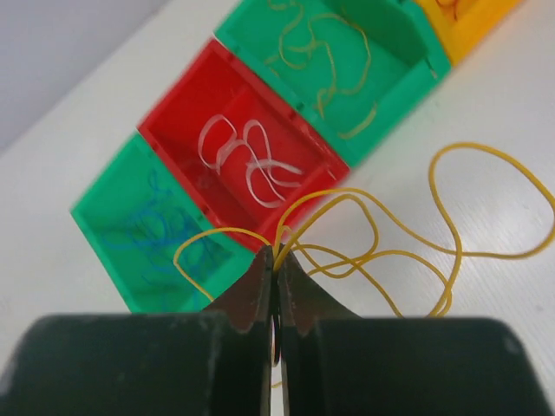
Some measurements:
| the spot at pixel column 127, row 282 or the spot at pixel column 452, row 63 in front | the spot at pixel column 452, row 63 |
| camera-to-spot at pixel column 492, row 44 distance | 30.7 centimeters |
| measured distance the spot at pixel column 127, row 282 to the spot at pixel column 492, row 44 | 41.3 centimeters |
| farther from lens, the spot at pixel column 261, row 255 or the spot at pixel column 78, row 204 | the spot at pixel column 78, row 204 |
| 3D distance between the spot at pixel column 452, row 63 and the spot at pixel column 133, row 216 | 36.7 centimeters |
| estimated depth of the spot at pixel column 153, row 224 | 41.4 centimeters |
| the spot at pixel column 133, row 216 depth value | 40.2 centimeters |
